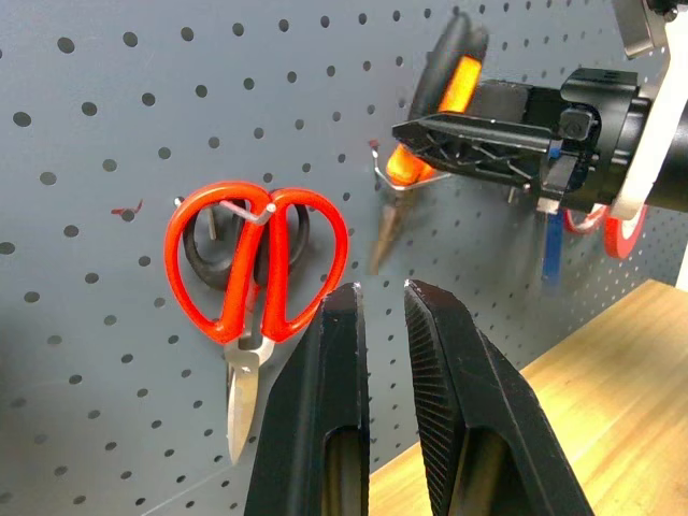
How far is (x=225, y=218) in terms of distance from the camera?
215 millimetres

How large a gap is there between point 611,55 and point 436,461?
43.3 cm

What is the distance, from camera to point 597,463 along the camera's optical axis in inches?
14.10

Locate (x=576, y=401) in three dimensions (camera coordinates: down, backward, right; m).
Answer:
(0.137, -0.415, 0.234)

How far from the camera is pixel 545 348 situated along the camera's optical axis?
0.475m

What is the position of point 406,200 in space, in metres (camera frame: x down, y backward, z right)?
(-0.042, -0.286, 0.044)

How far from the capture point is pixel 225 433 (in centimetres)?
27.8

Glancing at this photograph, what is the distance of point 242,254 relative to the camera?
196 millimetres

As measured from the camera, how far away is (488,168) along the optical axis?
7.43 inches

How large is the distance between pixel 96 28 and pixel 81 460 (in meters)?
0.220

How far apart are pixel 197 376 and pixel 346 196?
14.0cm

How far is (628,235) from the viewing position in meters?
0.372

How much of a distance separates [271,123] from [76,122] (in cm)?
8.9

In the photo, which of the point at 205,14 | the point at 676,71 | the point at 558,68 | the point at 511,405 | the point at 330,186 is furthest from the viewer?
the point at 558,68

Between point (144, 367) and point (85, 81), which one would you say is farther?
point (144, 367)

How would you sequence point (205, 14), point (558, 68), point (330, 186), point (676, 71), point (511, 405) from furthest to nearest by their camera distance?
point (558, 68), point (330, 186), point (205, 14), point (676, 71), point (511, 405)

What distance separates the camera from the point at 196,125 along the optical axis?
8.08 inches

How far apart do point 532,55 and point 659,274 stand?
1.531 ft

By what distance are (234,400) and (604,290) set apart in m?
0.481

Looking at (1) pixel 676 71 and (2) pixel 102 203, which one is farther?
(2) pixel 102 203

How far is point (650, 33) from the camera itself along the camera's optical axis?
167 millimetres

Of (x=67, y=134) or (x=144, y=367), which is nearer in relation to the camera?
(x=67, y=134)

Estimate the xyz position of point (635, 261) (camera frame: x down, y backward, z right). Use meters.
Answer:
(-0.002, -0.552, 0.391)
